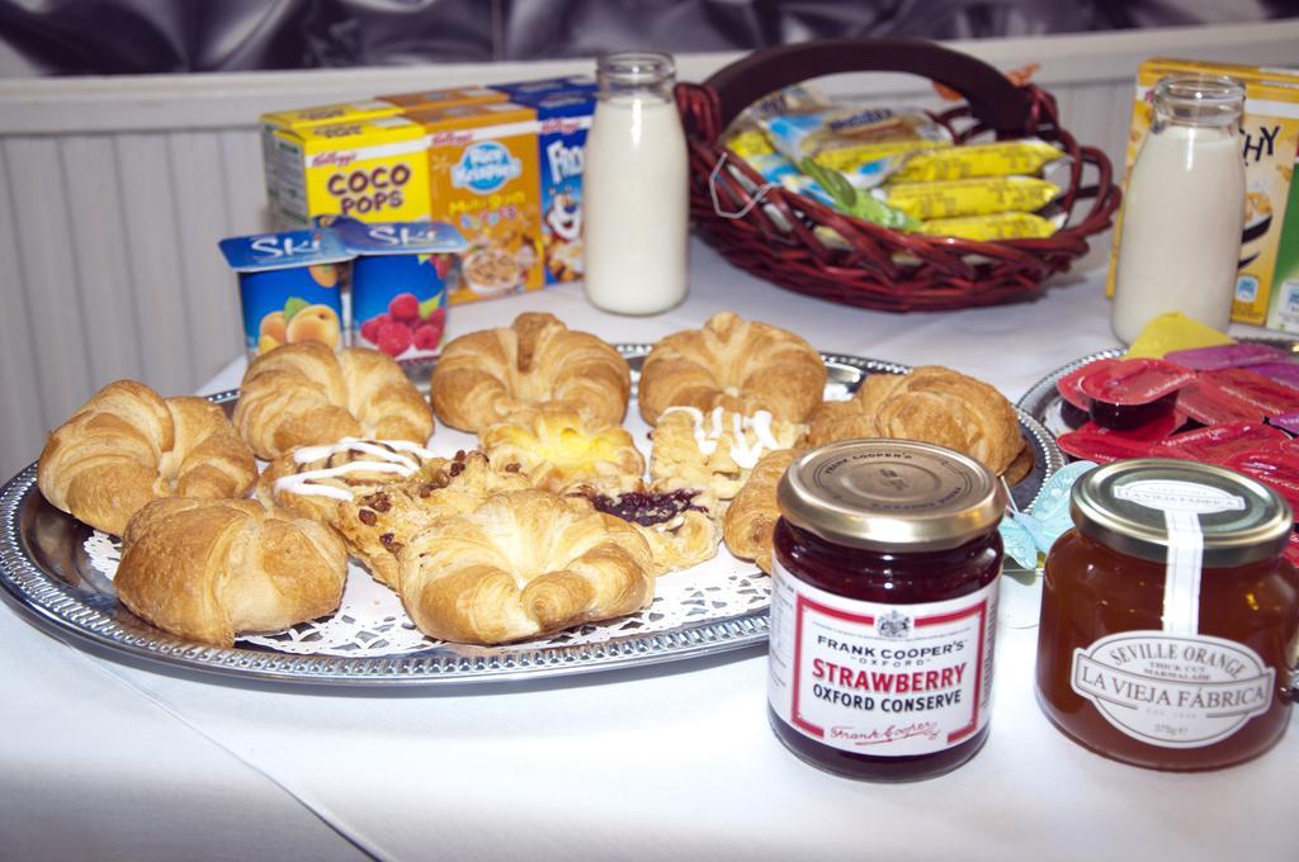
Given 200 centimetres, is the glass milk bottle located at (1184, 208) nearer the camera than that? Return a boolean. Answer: True
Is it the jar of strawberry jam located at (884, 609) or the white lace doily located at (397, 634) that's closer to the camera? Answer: The jar of strawberry jam.
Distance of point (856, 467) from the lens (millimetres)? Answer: ~747 millimetres.
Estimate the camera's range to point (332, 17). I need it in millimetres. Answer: ~1560 millimetres.
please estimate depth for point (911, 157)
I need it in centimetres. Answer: ~120.5 centimetres.
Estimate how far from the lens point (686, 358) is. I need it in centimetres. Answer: ~103.8 centimetres.
